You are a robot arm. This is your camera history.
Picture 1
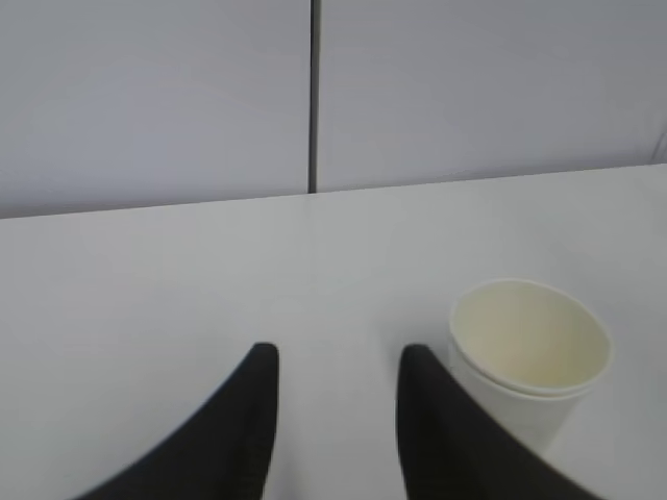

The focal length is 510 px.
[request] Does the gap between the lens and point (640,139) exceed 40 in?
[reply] No
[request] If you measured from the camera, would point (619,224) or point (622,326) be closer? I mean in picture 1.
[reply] point (622,326)
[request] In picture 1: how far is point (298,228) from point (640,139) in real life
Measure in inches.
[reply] 15.9
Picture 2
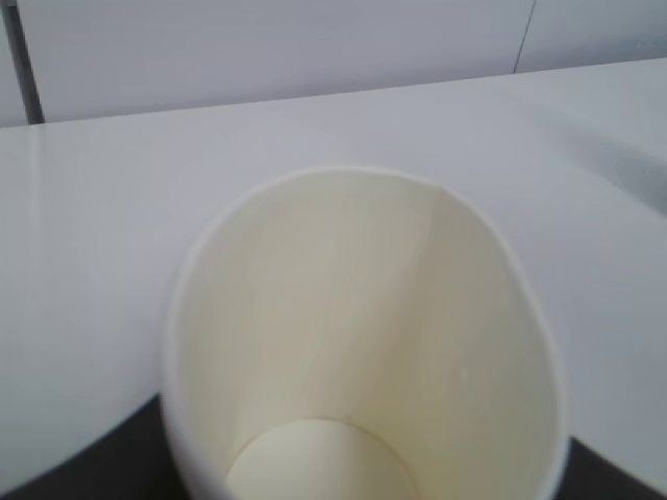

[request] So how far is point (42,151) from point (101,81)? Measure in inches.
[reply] 2.4
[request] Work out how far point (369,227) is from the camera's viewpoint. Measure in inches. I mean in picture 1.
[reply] 18.3
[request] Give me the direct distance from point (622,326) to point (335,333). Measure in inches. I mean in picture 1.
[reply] 8.2
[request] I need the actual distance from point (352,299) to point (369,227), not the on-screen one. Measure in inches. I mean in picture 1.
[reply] 3.8
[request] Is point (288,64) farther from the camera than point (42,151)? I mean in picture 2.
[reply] Yes
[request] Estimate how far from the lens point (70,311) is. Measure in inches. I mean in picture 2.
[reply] 7.3
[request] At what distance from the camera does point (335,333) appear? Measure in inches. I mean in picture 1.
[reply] 14.1
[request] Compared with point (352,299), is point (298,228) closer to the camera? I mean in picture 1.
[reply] No
